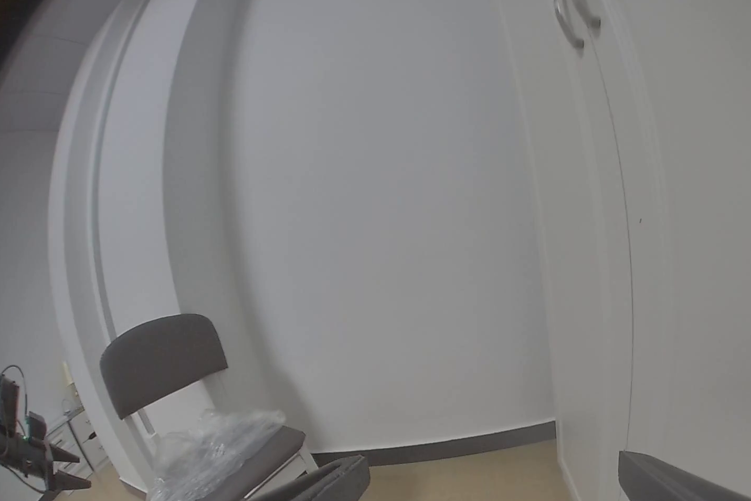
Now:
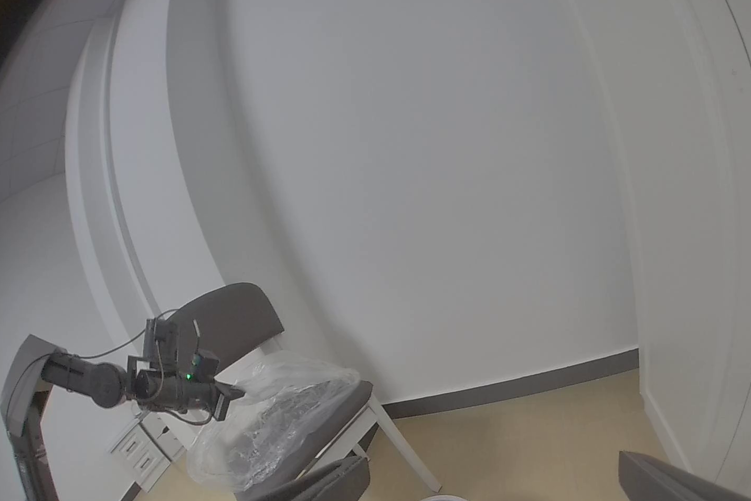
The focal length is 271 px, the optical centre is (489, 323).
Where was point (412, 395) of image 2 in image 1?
[343, 447]
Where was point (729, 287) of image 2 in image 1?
[606, 385]
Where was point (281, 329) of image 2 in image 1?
[225, 366]
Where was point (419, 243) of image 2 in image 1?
[365, 306]
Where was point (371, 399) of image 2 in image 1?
[303, 448]
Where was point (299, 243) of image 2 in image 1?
[254, 285]
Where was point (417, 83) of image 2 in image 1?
[386, 161]
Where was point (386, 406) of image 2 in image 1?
[316, 456]
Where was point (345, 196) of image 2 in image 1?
[304, 250]
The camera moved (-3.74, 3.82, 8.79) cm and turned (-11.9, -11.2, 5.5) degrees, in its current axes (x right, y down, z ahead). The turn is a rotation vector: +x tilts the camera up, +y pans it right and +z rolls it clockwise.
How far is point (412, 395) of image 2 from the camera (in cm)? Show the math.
Same point in image 1: (343, 447)
Lens distortion: too large to triangulate
Depth ≈ 107.4 cm
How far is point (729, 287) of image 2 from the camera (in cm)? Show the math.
Same point in image 1: (606, 385)
Lens distortion: too large to triangulate
Depth ≈ 25.4 cm
